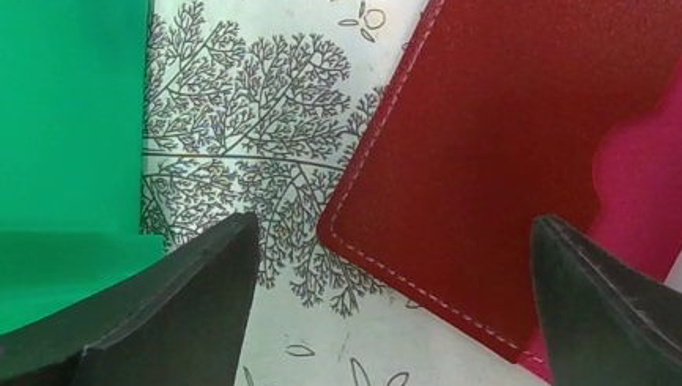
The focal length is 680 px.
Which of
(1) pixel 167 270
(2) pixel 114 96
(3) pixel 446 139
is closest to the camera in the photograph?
(1) pixel 167 270

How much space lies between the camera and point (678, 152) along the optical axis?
14.0 centimetres

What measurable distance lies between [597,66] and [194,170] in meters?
0.109

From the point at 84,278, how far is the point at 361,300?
0.063 m

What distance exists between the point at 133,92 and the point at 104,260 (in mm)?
52

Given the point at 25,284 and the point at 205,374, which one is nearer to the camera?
the point at 205,374

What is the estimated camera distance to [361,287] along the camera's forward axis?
0.170 meters

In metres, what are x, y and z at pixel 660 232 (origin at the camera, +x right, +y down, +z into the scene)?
(0.070, 0.009, 0.142)

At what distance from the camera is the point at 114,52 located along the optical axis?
0.599 feet

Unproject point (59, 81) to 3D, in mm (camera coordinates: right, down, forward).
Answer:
(-65, -26, 162)

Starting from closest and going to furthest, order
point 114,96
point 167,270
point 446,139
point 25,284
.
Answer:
point 167,270 → point 25,284 → point 446,139 → point 114,96

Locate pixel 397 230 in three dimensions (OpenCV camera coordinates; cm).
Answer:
(1.4, 0.9, 16.5)

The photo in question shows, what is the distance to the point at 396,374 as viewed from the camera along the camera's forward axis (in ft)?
0.541

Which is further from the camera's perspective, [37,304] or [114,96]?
[114,96]

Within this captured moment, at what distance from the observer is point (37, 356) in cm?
7.8

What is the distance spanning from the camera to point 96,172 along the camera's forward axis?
17.5cm

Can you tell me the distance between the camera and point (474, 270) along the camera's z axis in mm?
157

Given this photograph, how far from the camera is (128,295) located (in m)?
0.101

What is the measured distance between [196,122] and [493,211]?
8.6cm

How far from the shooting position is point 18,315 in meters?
0.141

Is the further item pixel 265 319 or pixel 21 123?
pixel 265 319

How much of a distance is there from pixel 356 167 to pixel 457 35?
0.041m

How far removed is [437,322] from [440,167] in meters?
0.037
